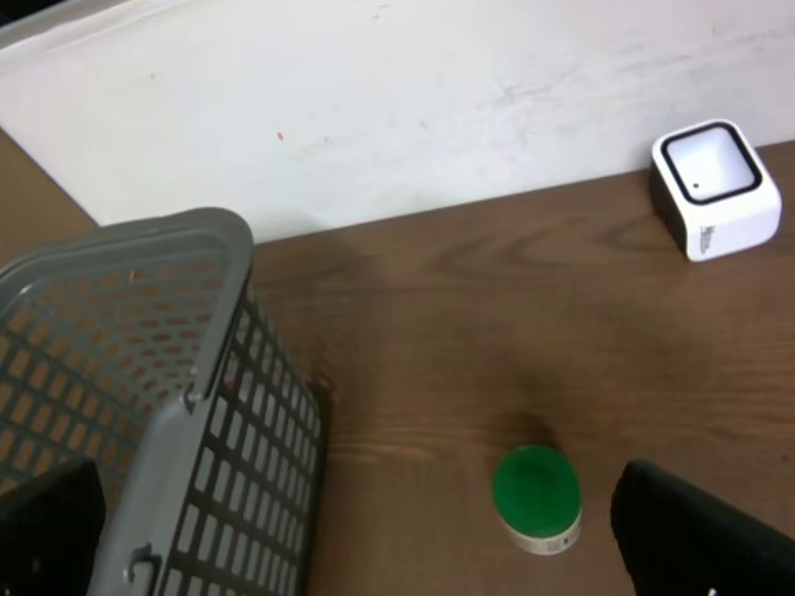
How far across, left or right, is the green-lidded jar from the jaws?
right by 0.142 m

How far ahead along the tool axis is the green-lidded jar from the TCP?
0.241 m

